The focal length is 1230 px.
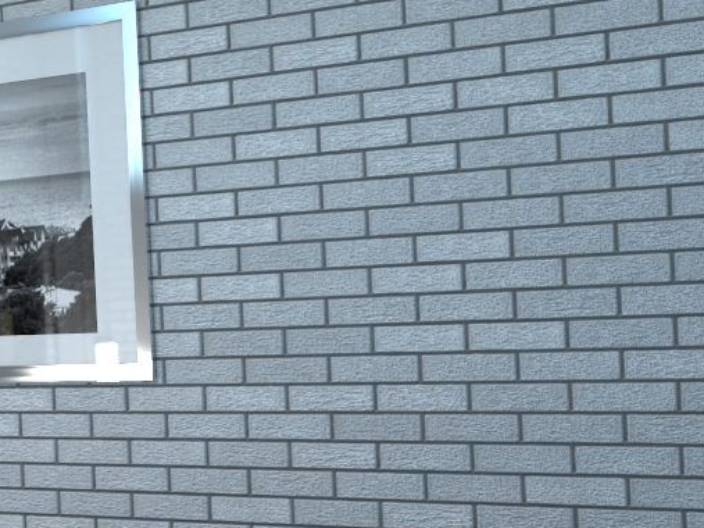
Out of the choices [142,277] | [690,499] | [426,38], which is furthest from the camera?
[142,277]

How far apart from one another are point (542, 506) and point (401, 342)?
50cm

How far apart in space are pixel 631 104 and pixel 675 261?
365mm

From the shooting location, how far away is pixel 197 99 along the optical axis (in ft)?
10.5

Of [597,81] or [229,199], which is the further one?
[229,199]

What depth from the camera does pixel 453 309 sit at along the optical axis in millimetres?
2974

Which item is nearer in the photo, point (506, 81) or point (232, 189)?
point (506, 81)

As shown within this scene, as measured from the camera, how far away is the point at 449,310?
2977 mm

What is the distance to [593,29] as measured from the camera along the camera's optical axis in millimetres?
2862

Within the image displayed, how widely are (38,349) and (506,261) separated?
1.33 meters

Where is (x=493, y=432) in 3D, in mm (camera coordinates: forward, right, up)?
(2941, 332, -399)

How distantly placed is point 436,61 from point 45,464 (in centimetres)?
154

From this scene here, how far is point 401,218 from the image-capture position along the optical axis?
119 inches

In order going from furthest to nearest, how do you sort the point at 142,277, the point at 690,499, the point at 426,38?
the point at 142,277
the point at 426,38
the point at 690,499

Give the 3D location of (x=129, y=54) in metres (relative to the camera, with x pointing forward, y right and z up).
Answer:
(3.26, -0.59, 0.56)

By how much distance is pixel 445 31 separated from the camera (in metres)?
2.98

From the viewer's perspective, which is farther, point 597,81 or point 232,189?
point 232,189

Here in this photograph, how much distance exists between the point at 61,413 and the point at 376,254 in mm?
1020

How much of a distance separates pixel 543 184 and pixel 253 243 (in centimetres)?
75

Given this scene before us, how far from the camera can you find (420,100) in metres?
3.00

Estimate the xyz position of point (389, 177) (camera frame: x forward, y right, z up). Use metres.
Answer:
(3.03, 0.09, 0.21)

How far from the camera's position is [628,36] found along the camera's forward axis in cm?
283

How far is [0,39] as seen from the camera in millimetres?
3408
